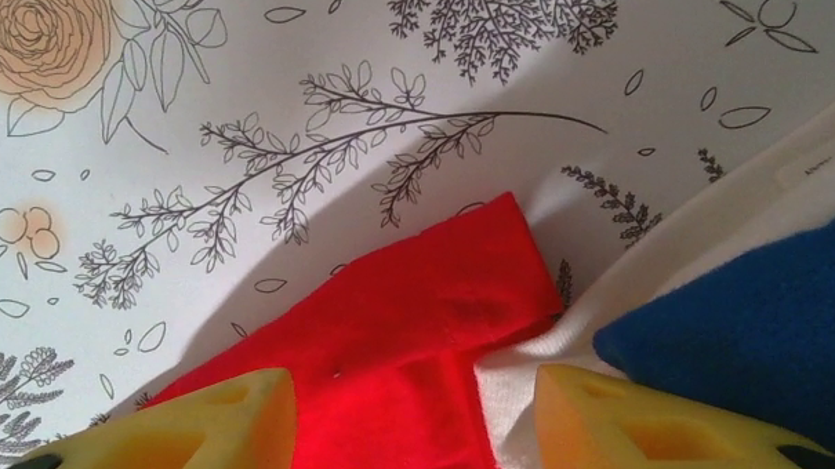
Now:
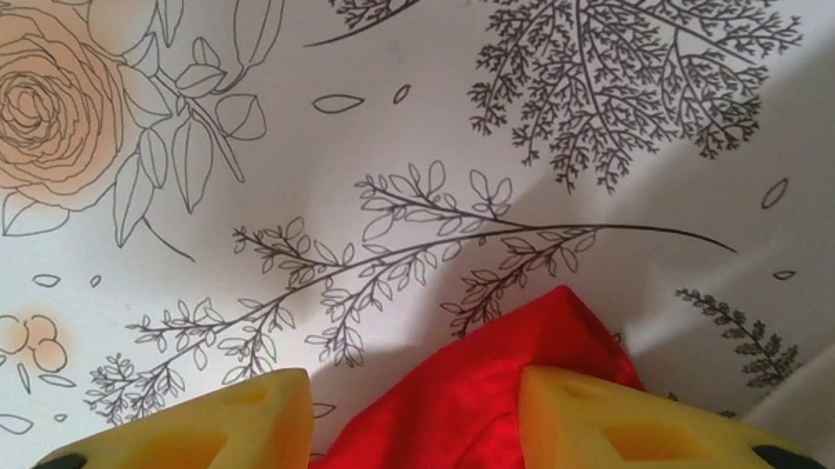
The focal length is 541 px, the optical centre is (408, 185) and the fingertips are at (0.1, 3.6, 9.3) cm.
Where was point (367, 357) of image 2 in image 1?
[311, 234]
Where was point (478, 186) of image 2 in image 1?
[398, 82]
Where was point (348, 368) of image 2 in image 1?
[296, 246]
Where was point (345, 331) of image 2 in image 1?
[293, 212]
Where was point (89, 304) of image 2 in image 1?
[79, 195]
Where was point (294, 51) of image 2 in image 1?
out of view
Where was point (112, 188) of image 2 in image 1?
[100, 92]
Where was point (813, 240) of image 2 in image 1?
[667, 121]
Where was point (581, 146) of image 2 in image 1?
[479, 46]
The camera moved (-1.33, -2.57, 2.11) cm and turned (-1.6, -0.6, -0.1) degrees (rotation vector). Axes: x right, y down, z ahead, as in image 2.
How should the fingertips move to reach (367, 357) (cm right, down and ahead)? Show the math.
Match in image 1: (311, 234)
Lens distortion: small
Without the rotation = (311, 234) rotated by (1.6, 0.6, 0.1) degrees = (317, 219)
Shift in y = 219 - 357 = -138 px
Pixels from centre = 219 - 185 = 34 px
Depth = (focal length · move down - pixels from centre · move ahead) / shift = (541 · (-2.57) - 34 · 2.11) / (-138) = (-1390.37 - 71.74) / (-138) = -1462.11 / (-138) = 10.6 cm
Right of the camera = (x - centre x) · depth / focal length = (367 - 408) · 10.6 / 541 = -0.8 cm
Down from the camera = (y - centre y) · depth / focal length = (357 - 185) · 10.6 / 541 = 3.4 cm
Offset = (right, down, depth) - fingertips = (-0.8, 3.4, 10.6) - (0.1, 3.6, 9.3) = (-0.9, -0.2, 1.3) cm
Would the fingertips close on that exact spot? maybe
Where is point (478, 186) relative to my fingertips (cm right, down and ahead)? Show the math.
Match in image 1: (398, 82)
Lens distortion: small
Without the rotation = (398, 82) rotated by (1.6, 0.6, 0.1) degrees = (404, 66)
Shift in y = 66 - 186 = -120 px
Pixels from centre = 66 - 185 = -119 px
Depth = (focal length · move down - pixels from centre · move ahead) / shift = (541 · (-2.57) - (-119) · 2.11) / (-120) = (-1390.37 - (-251.09)) / (-120) = -1139.28 / (-120) = 9.5 cm
Right of the camera = (x - centre x) · depth / focal length = (478 - 408) · 9.5 / 541 = 1.2 cm
Down from the camera = (y - centre y) · depth / focal length = (186 - 185) · 9.5 / 541 = 0.0 cm
Offset = (right, down, depth) - fingertips = (1.2, 0.0, 9.5) - (0.1, 3.6, 9.3) = (1.1, -3.6, 0.2) cm
Would the fingertips close on that exact spot? no
